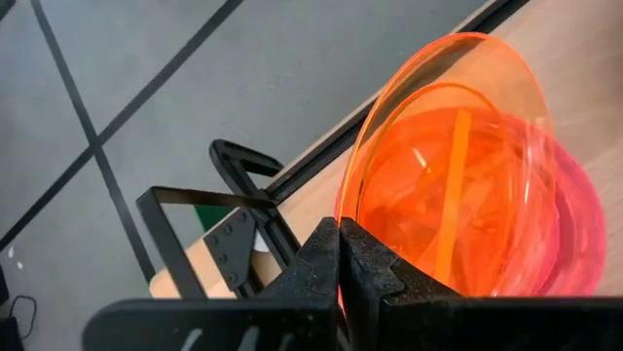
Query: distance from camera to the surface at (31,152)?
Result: Roughly 184.1 cm.
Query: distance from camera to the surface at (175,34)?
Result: Roughly 150.0 cm.
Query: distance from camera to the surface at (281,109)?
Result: Roughly 124.9 cm.
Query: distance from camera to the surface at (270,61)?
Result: Roughly 129.5 cm.
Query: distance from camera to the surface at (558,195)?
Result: Roughly 17.9 cm.
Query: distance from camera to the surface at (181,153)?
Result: Roughly 143.1 cm.
